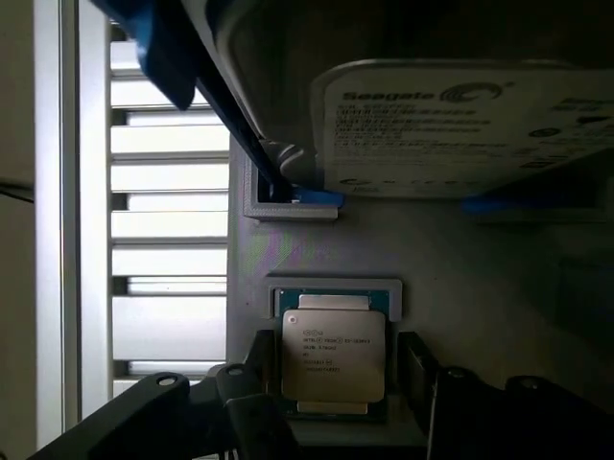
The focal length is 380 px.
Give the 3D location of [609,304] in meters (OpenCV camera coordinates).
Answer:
(0.107, 0.025, 0.132)

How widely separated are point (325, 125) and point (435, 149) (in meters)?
0.028

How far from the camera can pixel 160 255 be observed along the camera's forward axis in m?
0.177

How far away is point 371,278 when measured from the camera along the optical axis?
0.166 metres

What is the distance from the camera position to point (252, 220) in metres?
0.169

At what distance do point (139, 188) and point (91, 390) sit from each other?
9.9 centimetres

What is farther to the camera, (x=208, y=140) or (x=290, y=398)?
(x=208, y=140)

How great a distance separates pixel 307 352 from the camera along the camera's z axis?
0.152 metres

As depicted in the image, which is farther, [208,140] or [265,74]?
[208,140]

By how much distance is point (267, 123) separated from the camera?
6.8 centimetres

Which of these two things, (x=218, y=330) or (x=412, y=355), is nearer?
(x=412, y=355)

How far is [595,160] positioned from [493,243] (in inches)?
3.07

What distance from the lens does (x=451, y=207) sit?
0.165 meters

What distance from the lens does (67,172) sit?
0.589 ft

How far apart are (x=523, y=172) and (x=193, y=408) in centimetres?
10.9

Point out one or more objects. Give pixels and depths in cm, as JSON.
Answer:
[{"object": "grey fixture", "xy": [480, 288], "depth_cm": 16.4}, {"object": "cpu", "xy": [333, 357], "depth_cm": 15.2}, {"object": "Seagate hard drive", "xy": [460, 126], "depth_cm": 6.6}]

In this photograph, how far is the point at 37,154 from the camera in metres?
0.177

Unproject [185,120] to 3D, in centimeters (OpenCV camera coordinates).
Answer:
(-5.7, -5.4, 17.7)
